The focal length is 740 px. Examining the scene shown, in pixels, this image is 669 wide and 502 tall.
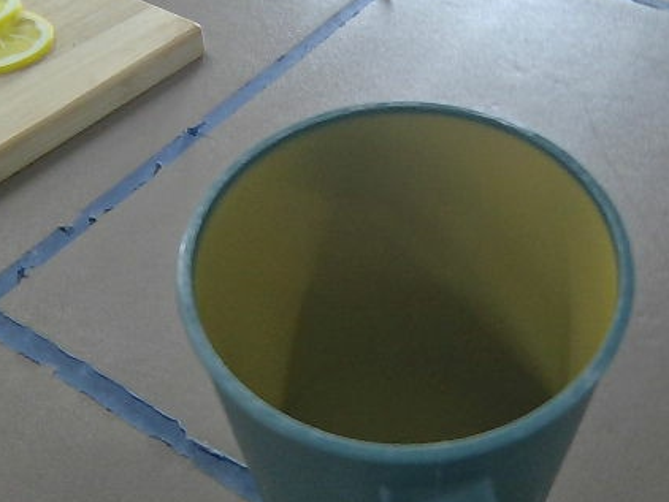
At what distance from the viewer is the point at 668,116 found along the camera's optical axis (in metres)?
0.373

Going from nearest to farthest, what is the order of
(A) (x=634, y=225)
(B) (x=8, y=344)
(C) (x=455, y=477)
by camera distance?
1. (C) (x=455, y=477)
2. (B) (x=8, y=344)
3. (A) (x=634, y=225)

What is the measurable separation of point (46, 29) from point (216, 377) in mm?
322

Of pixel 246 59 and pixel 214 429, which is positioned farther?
pixel 246 59

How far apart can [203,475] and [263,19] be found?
0.283m

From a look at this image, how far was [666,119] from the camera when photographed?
14.63 inches

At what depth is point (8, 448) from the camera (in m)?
0.246

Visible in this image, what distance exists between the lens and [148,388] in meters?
0.261

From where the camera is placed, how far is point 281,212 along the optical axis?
159 mm

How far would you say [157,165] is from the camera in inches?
13.41

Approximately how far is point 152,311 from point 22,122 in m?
0.117

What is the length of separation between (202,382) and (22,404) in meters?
0.058

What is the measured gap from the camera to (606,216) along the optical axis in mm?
132

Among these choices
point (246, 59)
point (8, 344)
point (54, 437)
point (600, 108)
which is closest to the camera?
point (54, 437)

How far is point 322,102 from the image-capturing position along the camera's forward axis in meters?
0.377

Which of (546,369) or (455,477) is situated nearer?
(455,477)

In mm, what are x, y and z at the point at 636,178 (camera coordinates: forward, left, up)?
(339, -143, 34)

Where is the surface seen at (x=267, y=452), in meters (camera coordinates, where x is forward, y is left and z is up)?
(0.121, 0.011, -0.032)

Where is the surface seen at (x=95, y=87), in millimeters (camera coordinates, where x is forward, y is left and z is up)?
(354, 112, 77)

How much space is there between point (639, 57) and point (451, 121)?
0.312 m

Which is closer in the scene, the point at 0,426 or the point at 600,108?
the point at 0,426

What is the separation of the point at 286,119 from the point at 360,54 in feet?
0.235

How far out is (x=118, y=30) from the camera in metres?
0.389
